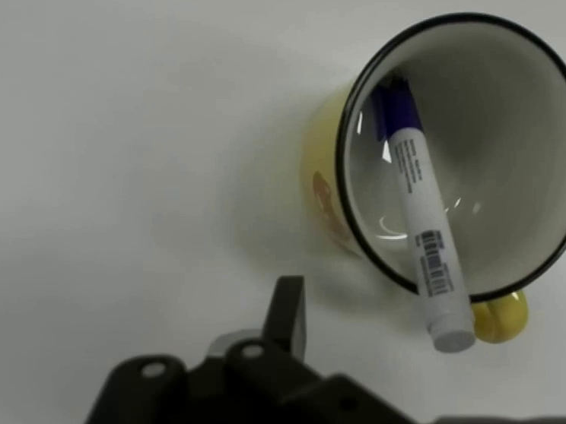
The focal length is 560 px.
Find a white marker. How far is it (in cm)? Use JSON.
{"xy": [446, 308], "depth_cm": 16.1}
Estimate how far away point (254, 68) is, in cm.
24.4
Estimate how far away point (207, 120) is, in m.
0.240
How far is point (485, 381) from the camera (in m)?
0.288
